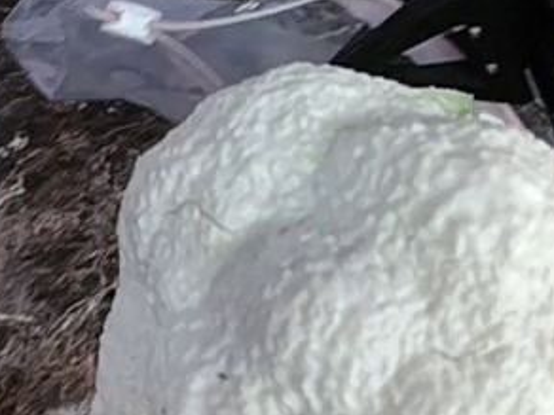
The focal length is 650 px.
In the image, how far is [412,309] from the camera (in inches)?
3.09

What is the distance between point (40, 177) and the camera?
16.04 inches

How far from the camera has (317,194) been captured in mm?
91

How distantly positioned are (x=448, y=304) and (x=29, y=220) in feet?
1.17

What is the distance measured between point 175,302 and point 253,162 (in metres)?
0.02

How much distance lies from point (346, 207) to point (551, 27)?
5.83 inches

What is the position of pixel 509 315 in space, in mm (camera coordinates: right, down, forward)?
(29, 14, 78)

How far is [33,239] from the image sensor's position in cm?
38.2

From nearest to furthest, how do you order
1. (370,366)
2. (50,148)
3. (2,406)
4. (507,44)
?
(370,366) → (507,44) → (2,406) → (50,148)

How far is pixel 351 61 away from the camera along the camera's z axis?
0.25 m

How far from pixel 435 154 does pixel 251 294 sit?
0.03 meters

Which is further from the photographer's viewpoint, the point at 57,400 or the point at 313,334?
the point at 57,400

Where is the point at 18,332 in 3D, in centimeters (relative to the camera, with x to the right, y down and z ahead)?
(-14.8, 7.2, 34.8)

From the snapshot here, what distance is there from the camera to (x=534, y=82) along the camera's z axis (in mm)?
227

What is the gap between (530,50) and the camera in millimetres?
216

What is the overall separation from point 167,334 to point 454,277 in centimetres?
4.1

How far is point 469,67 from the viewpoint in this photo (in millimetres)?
244

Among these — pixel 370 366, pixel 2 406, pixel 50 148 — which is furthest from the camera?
pixel 50 148

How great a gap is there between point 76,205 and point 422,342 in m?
0.36

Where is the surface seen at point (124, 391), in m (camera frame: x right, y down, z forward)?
(-0.024, 0.028, 0.097)

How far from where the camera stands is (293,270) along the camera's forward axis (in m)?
0.08

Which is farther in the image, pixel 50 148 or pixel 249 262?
pixel 50 148

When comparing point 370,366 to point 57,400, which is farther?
point 57,400
